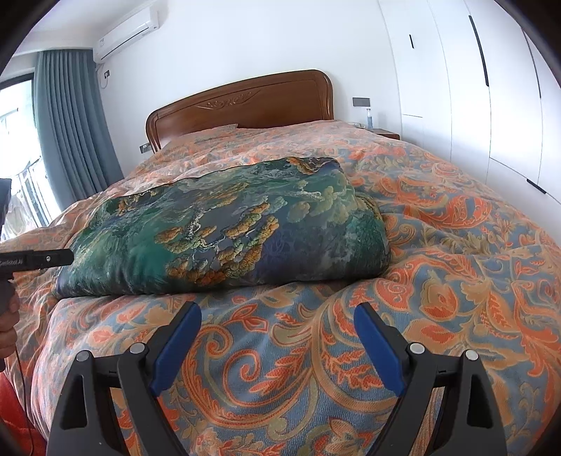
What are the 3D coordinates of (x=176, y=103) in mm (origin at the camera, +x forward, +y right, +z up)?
(1588, -945, 1317)

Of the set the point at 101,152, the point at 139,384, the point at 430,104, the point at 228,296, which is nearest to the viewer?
the point at 139,384

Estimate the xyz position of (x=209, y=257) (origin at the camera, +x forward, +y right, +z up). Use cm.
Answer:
(20.1, -6.3, -1.5)

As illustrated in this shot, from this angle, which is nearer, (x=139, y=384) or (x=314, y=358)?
(x=139, y=384)

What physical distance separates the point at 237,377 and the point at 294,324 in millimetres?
61

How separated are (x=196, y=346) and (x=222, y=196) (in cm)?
18.0

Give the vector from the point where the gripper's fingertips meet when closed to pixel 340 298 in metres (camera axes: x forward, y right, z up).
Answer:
(0.046, 0.054, -0.012)

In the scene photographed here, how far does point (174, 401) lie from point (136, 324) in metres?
0.089

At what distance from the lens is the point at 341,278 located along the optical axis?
0.196m

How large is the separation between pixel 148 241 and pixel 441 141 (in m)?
2.009

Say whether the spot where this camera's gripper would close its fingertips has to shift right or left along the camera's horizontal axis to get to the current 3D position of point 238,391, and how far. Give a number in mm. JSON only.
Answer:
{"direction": "left", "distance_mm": 27}

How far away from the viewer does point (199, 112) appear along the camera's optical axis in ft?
5.296

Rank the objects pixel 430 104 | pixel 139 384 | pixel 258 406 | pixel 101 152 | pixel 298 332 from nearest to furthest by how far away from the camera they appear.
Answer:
pixel 139 384 < pixel 258 406 < pixel 298 332 < pixel 430 104 < pixel 101 152

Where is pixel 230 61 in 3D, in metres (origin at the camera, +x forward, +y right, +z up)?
(1.433, -0.413, 1.652)

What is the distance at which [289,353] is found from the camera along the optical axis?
0.463ft

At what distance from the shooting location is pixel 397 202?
0.286m

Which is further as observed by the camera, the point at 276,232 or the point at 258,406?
the point at 276,232

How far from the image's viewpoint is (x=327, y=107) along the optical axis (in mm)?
1596

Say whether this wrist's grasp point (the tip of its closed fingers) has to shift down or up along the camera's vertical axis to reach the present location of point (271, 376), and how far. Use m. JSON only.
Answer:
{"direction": "down", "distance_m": 0.057}

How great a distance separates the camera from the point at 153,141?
68.73 inches

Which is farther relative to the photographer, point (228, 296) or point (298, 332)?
point (228, 296)

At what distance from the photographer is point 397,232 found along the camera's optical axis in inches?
8.82

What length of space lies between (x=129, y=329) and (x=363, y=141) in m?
0.698

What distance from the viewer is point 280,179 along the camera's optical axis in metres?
0.289

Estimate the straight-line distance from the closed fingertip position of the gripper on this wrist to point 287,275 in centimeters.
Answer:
6.8

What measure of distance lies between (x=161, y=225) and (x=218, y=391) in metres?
0.199

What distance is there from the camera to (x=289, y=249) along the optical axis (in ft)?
0.627
